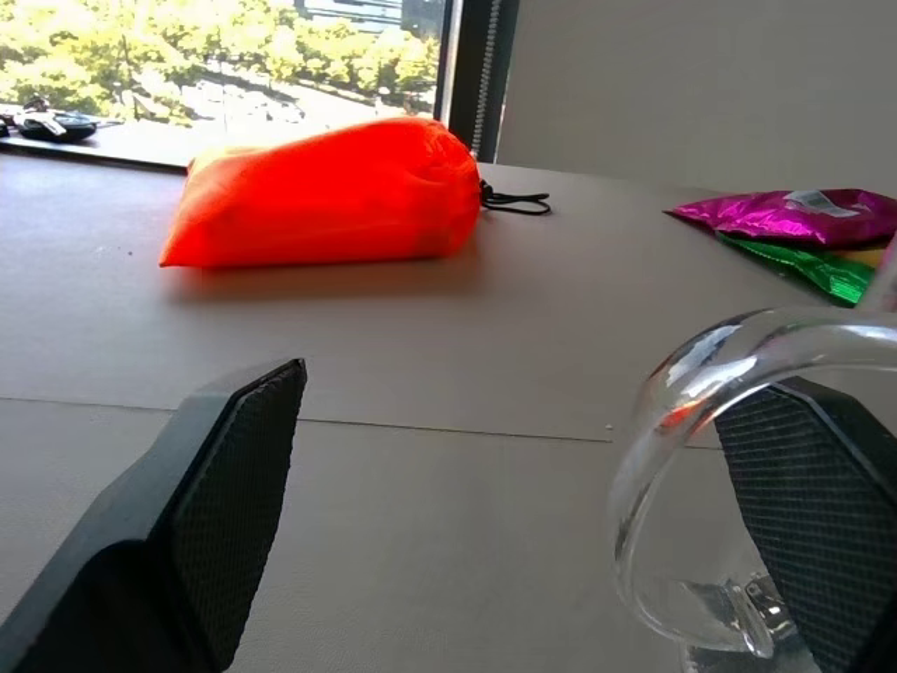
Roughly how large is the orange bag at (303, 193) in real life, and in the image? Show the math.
Physical span ≈ 15.9 cm
Edges: (180, 200), (478, 184)
Span in pixels = √((478 − 180)² + (200 − 184)²) = 298 px
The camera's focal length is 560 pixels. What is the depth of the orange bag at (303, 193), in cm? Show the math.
Distance from the camera = focal length × physical span ÷ span in pixels = 560 × 15.9 ÷ 298 = 29.9 cm
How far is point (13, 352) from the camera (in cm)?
20.0
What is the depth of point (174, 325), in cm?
22.9
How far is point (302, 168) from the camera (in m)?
0.281
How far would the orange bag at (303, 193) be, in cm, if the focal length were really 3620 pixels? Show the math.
Distance from the camera = focal length × physical span ÷ span in pixels = 3620 × 15.9 ÷ 298 = 193.1 cm
